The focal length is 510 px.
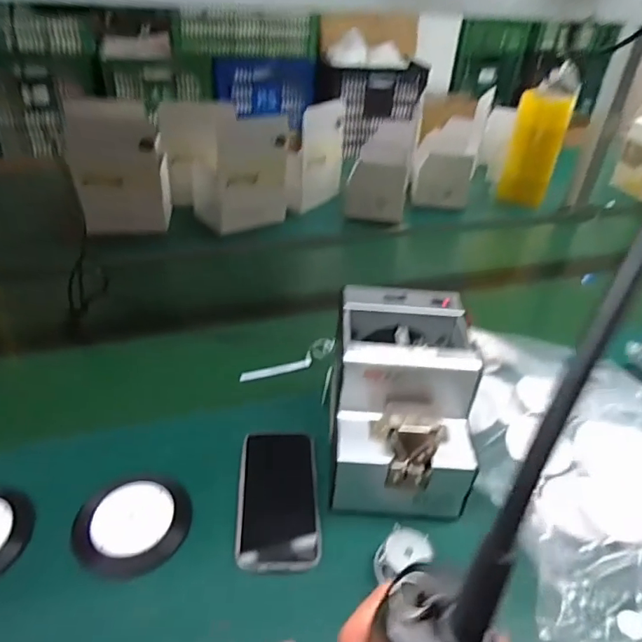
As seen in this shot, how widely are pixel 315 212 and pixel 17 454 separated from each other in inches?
29.42

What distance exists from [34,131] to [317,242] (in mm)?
1753

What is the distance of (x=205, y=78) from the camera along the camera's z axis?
7.354 ft

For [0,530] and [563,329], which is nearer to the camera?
[0,530]

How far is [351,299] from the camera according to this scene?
514mm

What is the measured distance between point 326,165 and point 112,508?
0.784 meters

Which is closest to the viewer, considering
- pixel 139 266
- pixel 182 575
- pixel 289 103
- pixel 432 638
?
pixel 432 638

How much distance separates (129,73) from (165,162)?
149.1cm

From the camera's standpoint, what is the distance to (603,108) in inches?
40.42

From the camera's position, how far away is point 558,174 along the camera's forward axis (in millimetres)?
1139

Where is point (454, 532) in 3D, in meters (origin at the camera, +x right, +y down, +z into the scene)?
(0.119, 0.189, 0.453)

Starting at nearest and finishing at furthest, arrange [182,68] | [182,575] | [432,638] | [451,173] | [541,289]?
[432,638]
[182,575]
[451,173]
[541,289]
[182,68]

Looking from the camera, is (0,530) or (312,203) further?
(312,203)

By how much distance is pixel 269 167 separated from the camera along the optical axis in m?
0.939

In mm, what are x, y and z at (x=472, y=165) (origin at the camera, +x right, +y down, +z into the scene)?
(318, -328, 1064)

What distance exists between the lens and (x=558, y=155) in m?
1.128

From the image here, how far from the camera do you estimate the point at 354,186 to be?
0.967 metres

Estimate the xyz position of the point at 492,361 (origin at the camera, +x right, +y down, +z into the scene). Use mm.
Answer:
(220, 52, 650)

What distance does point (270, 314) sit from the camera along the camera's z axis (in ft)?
3.429

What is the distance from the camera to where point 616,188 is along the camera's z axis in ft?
4.083

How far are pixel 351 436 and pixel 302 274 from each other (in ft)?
2.141

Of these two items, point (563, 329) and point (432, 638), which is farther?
point (563, 329)

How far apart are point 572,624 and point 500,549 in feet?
1.083
